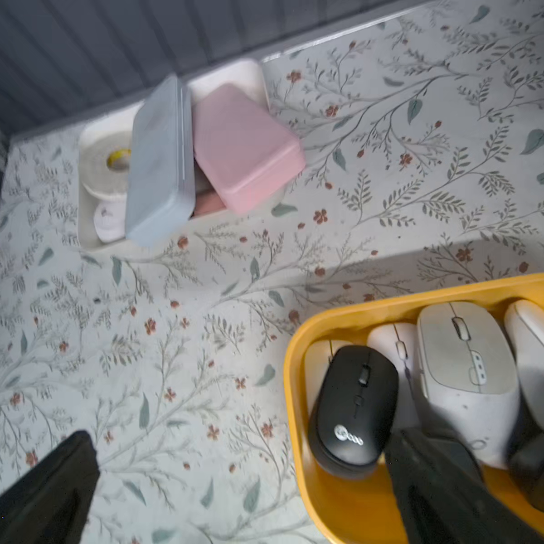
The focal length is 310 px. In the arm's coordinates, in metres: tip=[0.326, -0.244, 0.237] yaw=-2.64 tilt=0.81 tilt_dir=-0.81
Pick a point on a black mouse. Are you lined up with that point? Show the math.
Black mouse: at (353, 409)
Going straight down, the gripper lands at: (290, 402)
Error right in the picture: about 0.047 m
Error up in the picture: about -0.004 m
Picture right, in the arm's axes = (cos(yaw), sin(yaw)) = (cos(-2.64), sin(-2.64)) = (-0.877, -0.481)
Picture up, in the arm's axes = (-sin(yaw), cos(yaw)) = (0.481, -0.877)
Move = error right * picture right + error up * picture up = 0.047 * (-0.877, -0.481) + (-0.004) * (0.481, -0.877) = (-0.043, -0.019) m
Goal = tip + move = (0.326, -0.244) + (-0.043, -0.019) = (0.283, -0.263) m
Length of the move = sqrt((-0.043)^2 + (-0.019)^2) = 0.047 m
Lined up (within 0.02 m)? 0.047 >= 0.02, so no
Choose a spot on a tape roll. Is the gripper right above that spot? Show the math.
Tape roll: at (105, 155)
Going straight down, the gripper lands at: (290, 402)
Error right in the picture: about -0.238 m
Error up in the picture: about 0.286 m
Picture right, in the arm's axes = (cos(yaw), sin(yaw)) = (cos(-2.64), sin(-2.64)) = (-0.877, -0.481)
Picture up, in the arm's axes = (-sin(yaw), cos(yaw)) = (0.481, -0.877)
Move = error right * picture right + error up * picture up = -0.238 * (-0.877, -0.481) + 0.286 * (0.481, -0.877) = (0.346, -0.136) m
Goal = tip + move = (0.326, -0.244) + (0.346, -0.136) = (0.672, -0.380) m
Length of the move = sqrt(0.346^2 + (-0.136)^2) = 0.372 m
Lined up (within 0.02 m)? 0.372 >= 0.02, so no
